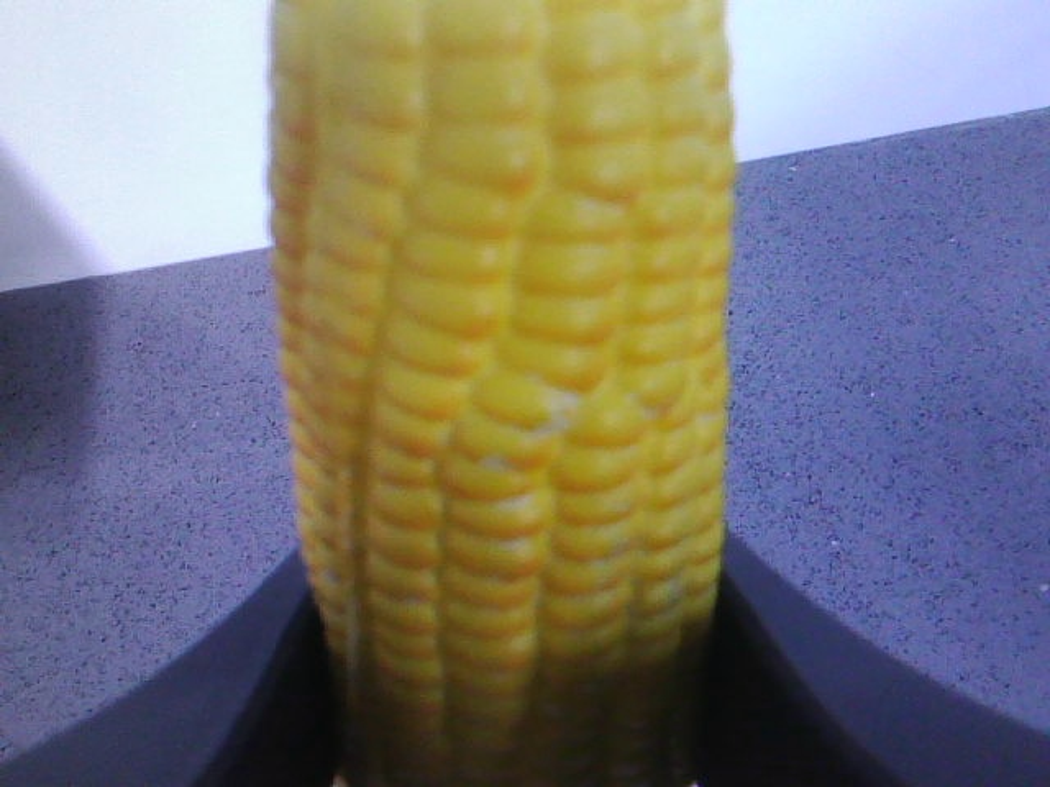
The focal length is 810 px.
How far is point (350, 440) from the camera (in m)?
0.083
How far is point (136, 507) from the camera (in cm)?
46.9
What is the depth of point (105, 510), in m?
0.470
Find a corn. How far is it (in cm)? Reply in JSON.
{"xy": [501, 176], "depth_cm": 7.1}
